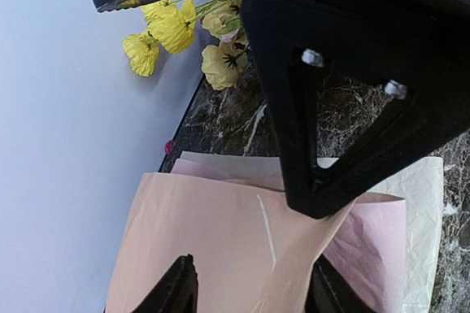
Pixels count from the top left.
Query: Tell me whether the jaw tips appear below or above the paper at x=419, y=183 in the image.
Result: below
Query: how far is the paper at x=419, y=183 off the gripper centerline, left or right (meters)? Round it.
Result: 0.12 right
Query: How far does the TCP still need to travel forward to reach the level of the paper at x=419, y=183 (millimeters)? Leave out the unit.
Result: 69
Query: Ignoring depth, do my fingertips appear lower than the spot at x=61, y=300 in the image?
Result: no
